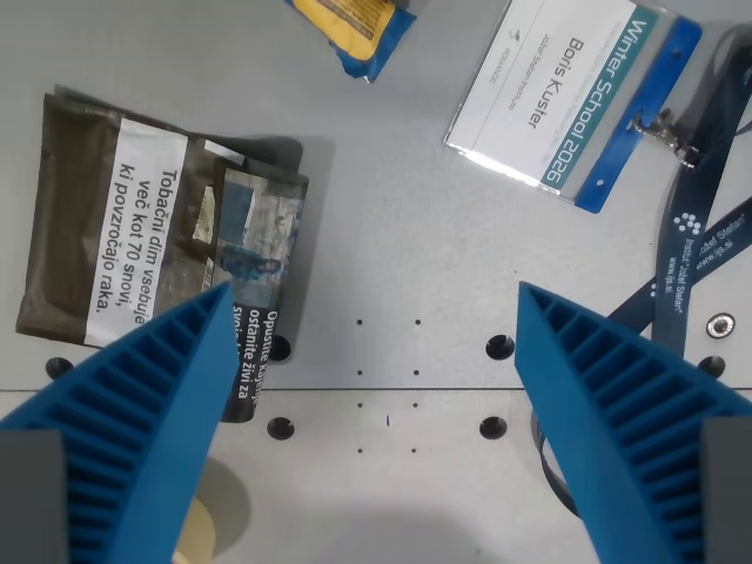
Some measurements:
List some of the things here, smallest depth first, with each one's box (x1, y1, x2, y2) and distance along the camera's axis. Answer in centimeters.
- yellow blue packet: [284, 0, 416, 82]; 34.0 cm
- dark blue lanyard: [610, 47, 752, 356]; 41.4 cm

